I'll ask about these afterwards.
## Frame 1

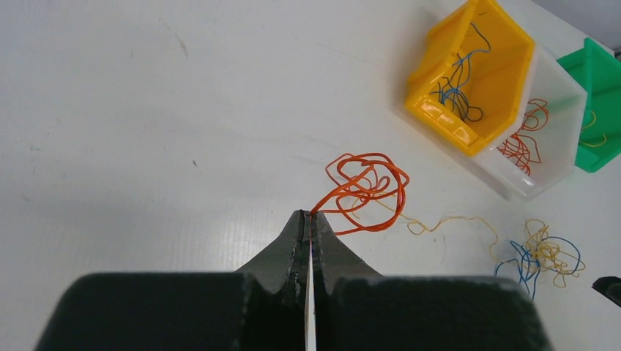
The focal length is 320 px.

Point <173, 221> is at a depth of 29.4 cm.
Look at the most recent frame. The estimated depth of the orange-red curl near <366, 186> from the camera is 37.7 cm.
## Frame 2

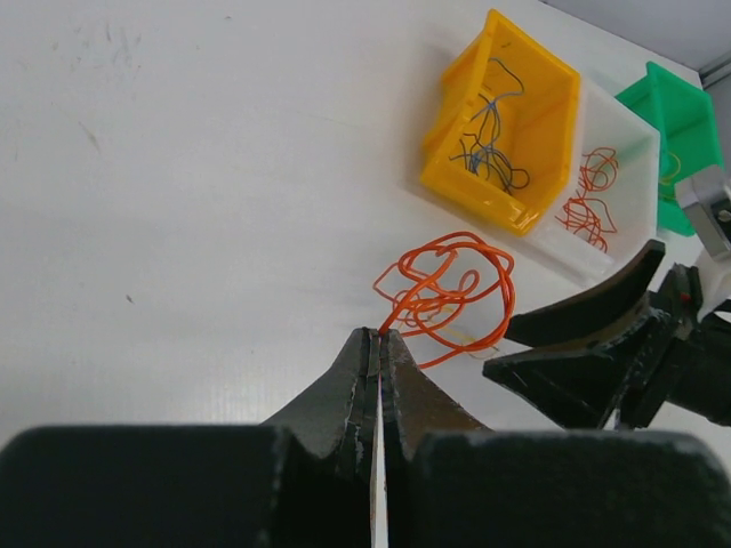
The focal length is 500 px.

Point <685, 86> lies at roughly 62.5 cm from the camera.
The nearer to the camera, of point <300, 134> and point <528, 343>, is point <528, 343>.
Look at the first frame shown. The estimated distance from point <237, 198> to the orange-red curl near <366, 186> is 14.9 cm.
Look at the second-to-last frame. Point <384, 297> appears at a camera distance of 3.3 cm.
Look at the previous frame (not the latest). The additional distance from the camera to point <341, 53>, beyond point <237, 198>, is 7.9 cm.
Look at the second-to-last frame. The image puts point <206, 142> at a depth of 31.7 cm.
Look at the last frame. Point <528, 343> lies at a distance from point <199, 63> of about 34.4 cm.
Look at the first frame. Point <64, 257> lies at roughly 26.0 cm from the camera.
